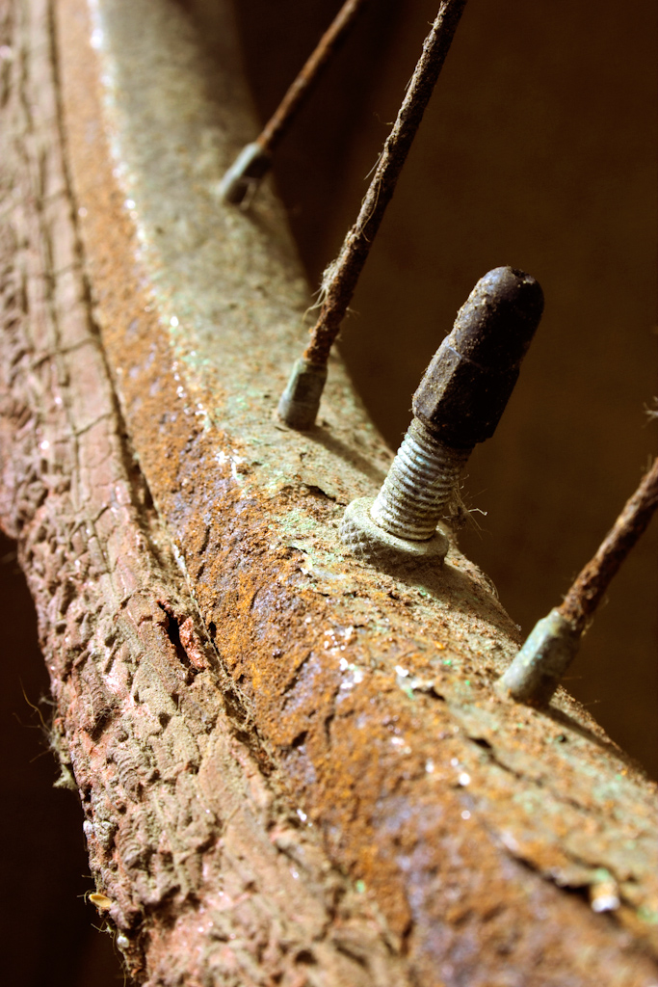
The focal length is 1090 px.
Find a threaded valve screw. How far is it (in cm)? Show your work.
Location: (451, 415)
Edges: (376, 560), (524, 274)
Size in the image = √((524 − 376)² + (560 − 274)²) = 322 px
Physical size ≈ 3.6 cm
Depth = focal length × physical size / size in the image = 1090 × 3.6 / 322 = 12.2 cm
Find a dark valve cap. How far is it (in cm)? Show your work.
Location: (481, 359)
Edges: (441, 440), (522, 272)
Size in the image = √((522 − 441)² + (440 − 272)²) = 187 px
Physical size ≈ 2.0 cm
Depth = focal length × physical size / size in the image = 1090 × 2.0 / 187 = 11.7 cm
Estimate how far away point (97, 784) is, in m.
0.128
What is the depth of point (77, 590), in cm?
14.8
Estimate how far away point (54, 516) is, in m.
0.161
